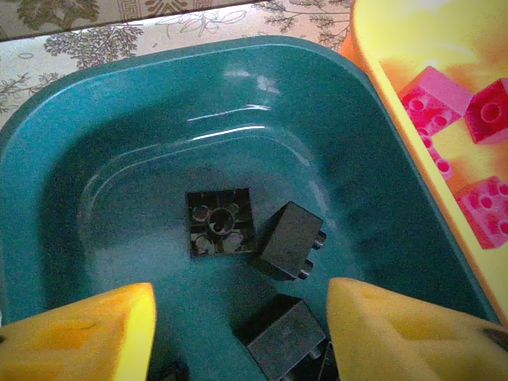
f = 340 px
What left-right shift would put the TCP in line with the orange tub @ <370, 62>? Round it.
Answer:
Something like 0.06 m right.
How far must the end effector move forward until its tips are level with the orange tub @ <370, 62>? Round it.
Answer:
About 0.09 m.
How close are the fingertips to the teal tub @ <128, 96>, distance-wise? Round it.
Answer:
That's about 0.10 m.
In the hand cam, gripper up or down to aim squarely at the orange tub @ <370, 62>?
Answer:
I'd say up.
